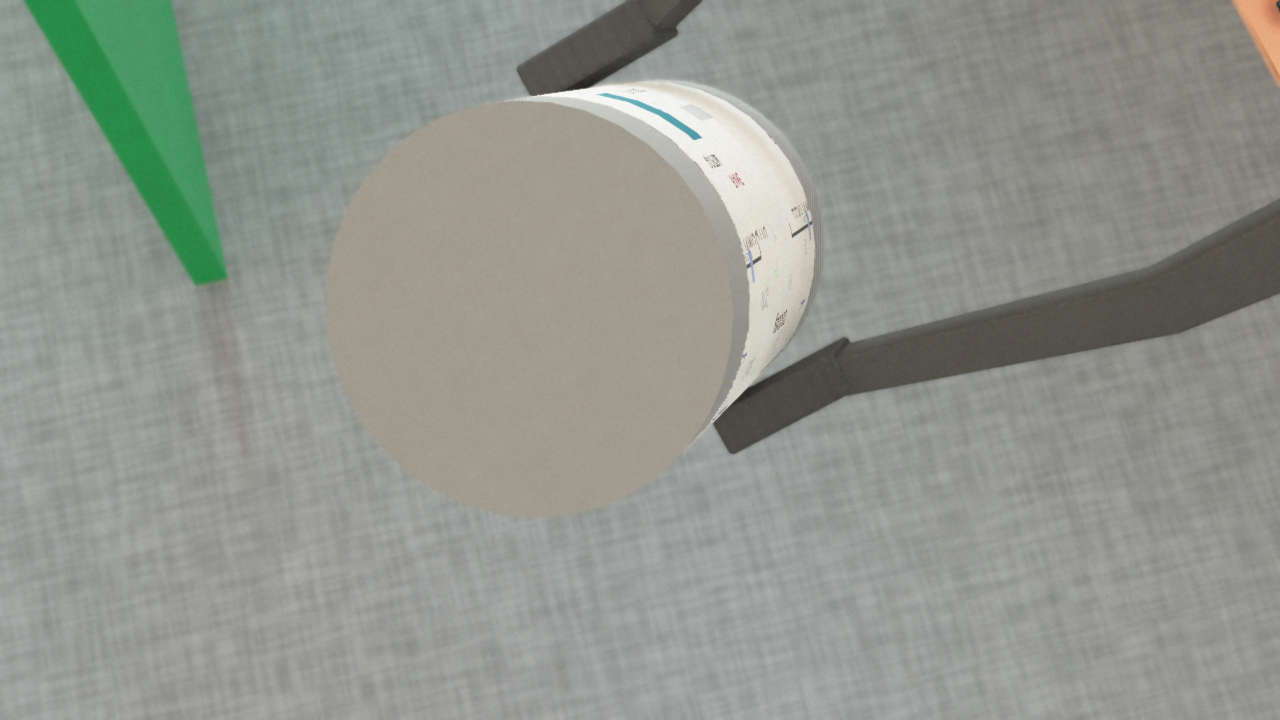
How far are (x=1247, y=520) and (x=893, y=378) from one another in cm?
92.4

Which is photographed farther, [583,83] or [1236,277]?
[583,83]

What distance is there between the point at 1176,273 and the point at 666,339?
9.5cm

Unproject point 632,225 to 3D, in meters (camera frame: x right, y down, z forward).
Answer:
(-0.001, -0.019, 0.308)

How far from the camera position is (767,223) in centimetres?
34.5

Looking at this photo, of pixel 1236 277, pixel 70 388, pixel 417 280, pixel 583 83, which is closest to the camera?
pixel 417 280

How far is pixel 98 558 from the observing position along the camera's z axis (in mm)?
1227

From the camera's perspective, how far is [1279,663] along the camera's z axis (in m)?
1.209

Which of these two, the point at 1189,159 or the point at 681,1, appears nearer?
the point at 681,1

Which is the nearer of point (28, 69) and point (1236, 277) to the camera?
point (1236, 277)

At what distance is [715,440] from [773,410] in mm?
879

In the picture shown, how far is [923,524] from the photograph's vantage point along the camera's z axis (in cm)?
123.3

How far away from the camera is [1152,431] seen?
124.9 centimetres

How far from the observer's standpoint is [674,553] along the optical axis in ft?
4.029

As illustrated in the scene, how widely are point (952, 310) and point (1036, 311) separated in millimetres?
921

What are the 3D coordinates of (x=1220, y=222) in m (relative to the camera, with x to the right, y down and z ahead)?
(0.349, -0.083, 1.288)

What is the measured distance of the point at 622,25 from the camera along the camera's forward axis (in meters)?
0.365

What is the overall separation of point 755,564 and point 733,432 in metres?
0.862

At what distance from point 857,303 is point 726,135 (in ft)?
3.030

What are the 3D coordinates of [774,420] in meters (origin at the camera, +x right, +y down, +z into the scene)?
(0.023, 0.010, 0.370)

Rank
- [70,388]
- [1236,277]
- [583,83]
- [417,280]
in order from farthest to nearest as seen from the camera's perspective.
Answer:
1. [70,388]
2. [583,83]
3. [1236,277]
4. [417,280]

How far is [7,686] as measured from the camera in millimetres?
1205

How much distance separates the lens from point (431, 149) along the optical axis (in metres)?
0.313
